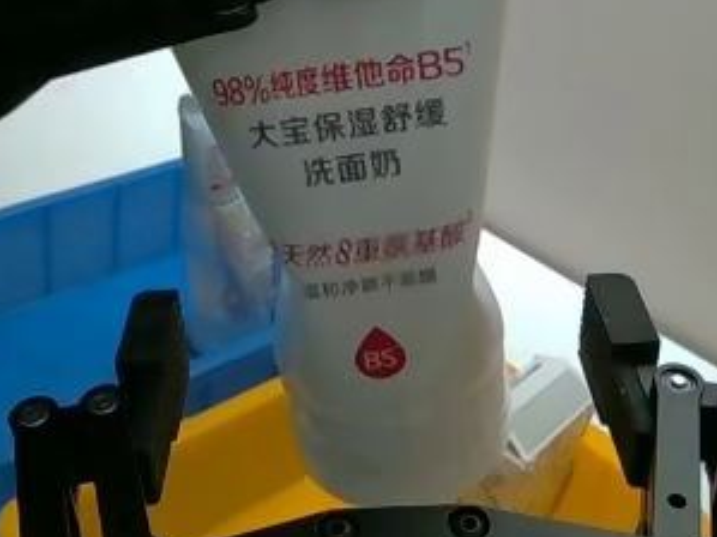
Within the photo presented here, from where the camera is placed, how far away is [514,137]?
2.260 ft

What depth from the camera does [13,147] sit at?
0.717 metres

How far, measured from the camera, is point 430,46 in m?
0.122

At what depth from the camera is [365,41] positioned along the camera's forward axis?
12.1cm

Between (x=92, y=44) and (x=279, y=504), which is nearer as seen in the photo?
(x=92, y=44)

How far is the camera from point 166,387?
168mm

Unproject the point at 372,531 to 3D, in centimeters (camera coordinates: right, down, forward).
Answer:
(0.2, 3.2, 12.0)

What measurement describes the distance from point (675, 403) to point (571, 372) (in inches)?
10.26

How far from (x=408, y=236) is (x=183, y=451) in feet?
0.951

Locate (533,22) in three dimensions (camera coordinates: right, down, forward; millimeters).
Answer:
(121, -170, 640)

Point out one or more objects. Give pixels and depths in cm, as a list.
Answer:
- pale blue-and-white squeeze tube (339, 51): 12.2 cm

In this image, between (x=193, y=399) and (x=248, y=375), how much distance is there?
0.110ft

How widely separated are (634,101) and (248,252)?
27.8cm

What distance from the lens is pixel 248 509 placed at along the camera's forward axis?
1.530 feet

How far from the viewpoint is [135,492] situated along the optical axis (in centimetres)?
14.6

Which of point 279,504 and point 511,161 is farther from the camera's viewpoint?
point 511,161

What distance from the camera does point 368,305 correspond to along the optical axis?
158mm

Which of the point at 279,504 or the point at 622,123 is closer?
the point at 279,504
